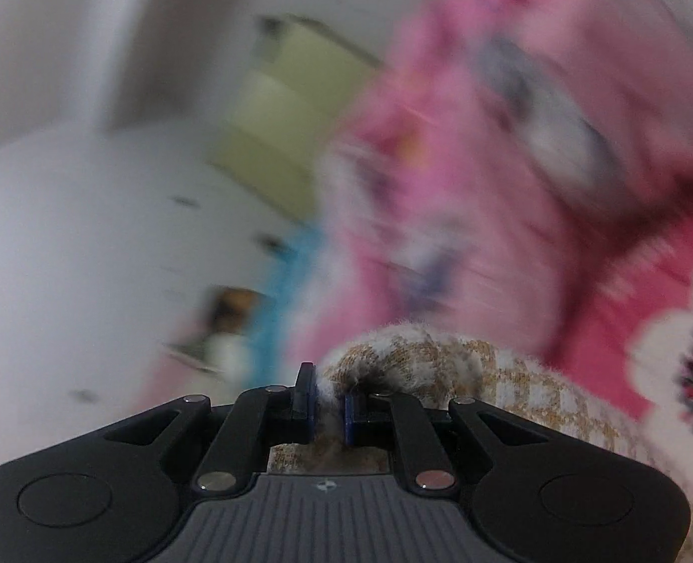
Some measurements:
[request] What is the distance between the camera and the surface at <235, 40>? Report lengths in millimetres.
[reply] 1985 millimetres
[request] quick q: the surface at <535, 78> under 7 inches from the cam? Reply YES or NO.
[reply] NO
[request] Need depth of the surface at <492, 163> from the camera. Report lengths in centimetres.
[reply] 38.7 centimetres
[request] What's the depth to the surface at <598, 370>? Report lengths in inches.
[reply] 13.0 inches
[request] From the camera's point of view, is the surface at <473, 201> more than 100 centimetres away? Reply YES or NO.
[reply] NO
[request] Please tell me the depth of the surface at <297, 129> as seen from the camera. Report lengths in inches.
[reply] 72.8 inches
